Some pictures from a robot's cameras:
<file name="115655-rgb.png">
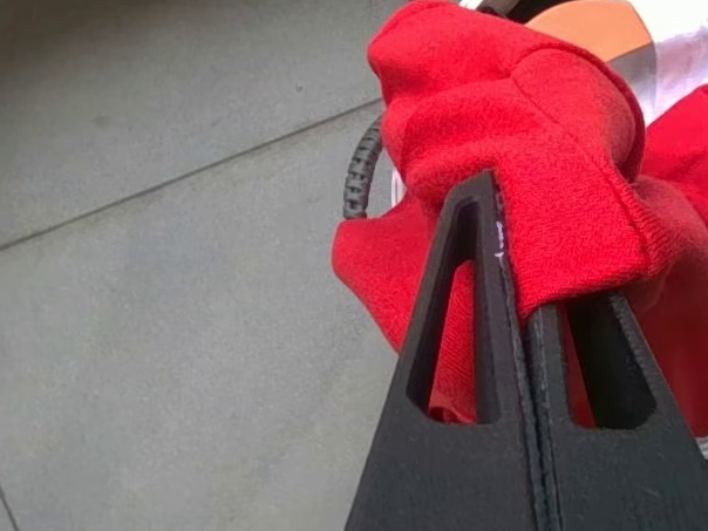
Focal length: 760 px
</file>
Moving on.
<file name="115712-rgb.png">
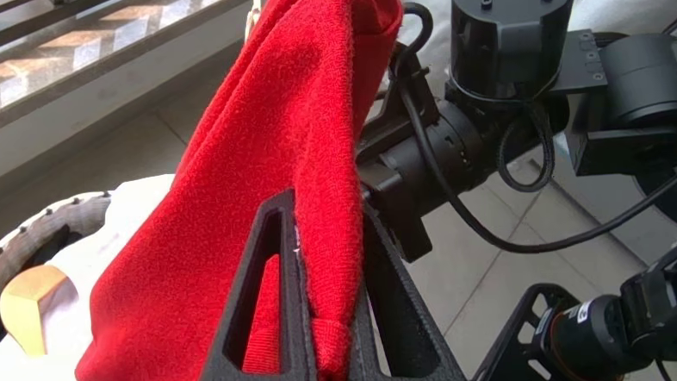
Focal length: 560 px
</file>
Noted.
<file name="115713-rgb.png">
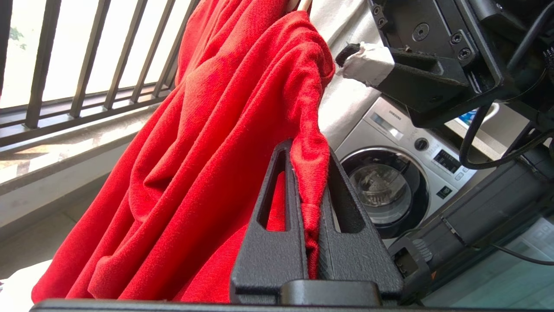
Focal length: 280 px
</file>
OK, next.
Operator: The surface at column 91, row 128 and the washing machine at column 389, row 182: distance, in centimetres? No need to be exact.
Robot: roughly 137 cm
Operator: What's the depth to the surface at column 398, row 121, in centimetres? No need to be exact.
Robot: roughly 127 cm
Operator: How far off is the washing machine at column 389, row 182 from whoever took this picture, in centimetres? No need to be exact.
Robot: roughly 149 cm
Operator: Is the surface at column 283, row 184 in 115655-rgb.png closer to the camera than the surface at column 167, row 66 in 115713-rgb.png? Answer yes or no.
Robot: yes
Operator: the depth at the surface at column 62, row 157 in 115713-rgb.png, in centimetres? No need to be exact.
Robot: roughly 80 cm
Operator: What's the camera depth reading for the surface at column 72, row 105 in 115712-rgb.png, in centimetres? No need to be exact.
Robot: roughly 98 cm
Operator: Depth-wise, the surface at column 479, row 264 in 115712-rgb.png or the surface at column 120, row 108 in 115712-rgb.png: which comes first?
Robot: the surface at column 120, row 108 in 115712-rgb.png
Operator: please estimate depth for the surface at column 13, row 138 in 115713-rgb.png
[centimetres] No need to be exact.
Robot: roughly 72 cm
